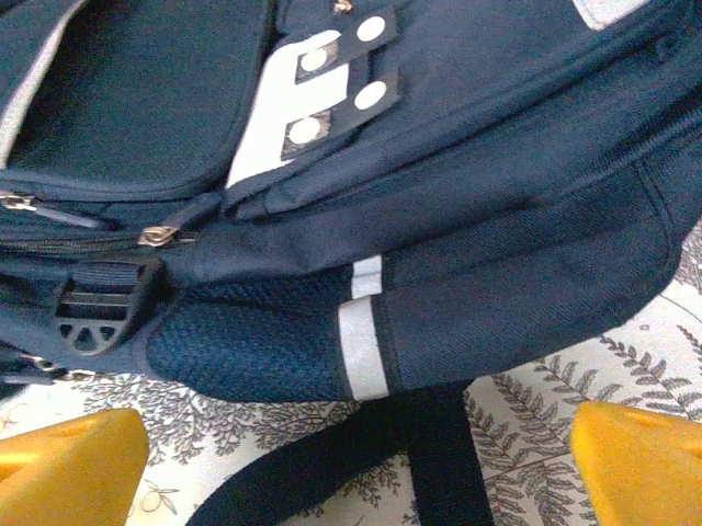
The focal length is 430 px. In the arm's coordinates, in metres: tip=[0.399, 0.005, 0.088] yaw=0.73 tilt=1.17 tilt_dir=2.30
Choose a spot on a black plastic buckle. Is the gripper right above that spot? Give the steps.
Black plastic buckle: at (99, 306)
Where the gripper would land: (363, 505)
Error right in the image: about -0.089 m
Error up in the image: about 0.052 m
Image right, in the arm's axes = (cos(yaw), sin(yaw)) = (cos(0.73), sin(0.73)) = (0.745, 0.667)
Image up, in the arm's axes = (-sin(yaw), cos(yaw)) = (-0.667, 0.745)
Move = error right * image right + error up * image up = -0.089 * (0.745, 0.667) + 0.052 * (-0.667, 0.745) = (-0.101, -0.021) m
New position = tip + move = (0.399, 0.005) + (-0.101, -0.021) = (0.298, -0.016) m
Length of the move = sqrt((-0.101)^2 + (-0.021)^2) = 0.103 m
Lined up (within 0.02 m)? 0.103 >= 0.02, so no
